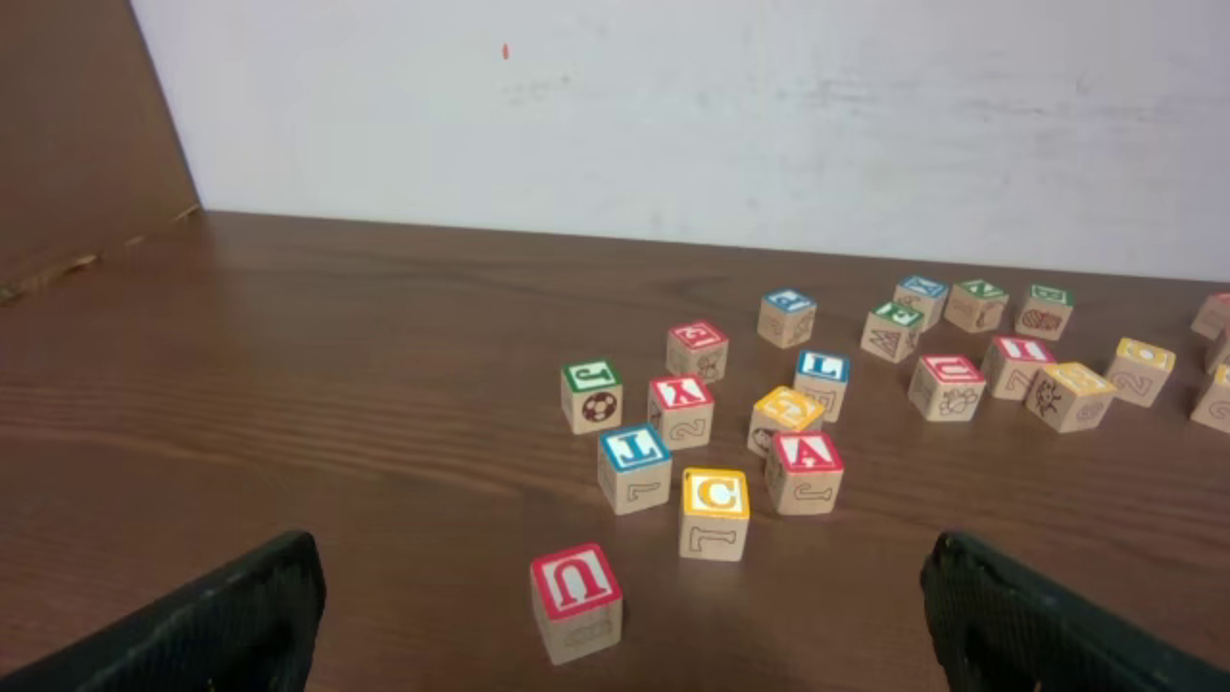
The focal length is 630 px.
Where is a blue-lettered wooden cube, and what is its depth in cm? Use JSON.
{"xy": [788, 308], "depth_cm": 44.4}
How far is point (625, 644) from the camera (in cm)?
25.7
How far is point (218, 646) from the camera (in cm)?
7.2
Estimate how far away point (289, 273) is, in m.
0.541
